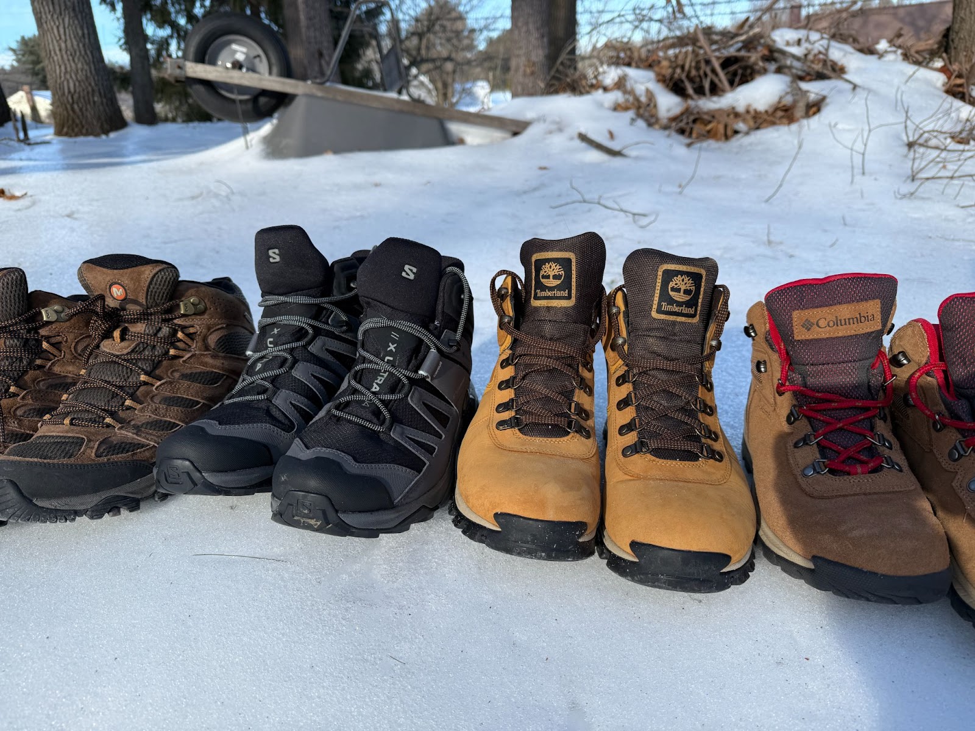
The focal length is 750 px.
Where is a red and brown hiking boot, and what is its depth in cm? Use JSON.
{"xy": [836, 446], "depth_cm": 52.2}
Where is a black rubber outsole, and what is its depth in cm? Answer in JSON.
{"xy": [865, 582], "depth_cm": 45.4}
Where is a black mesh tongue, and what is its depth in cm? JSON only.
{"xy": [836, 339], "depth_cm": 54.7}
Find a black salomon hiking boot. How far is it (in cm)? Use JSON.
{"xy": [388, 406], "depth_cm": 57.9}
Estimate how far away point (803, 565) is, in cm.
47.8
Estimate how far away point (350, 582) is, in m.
0.51
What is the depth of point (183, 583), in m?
0.51
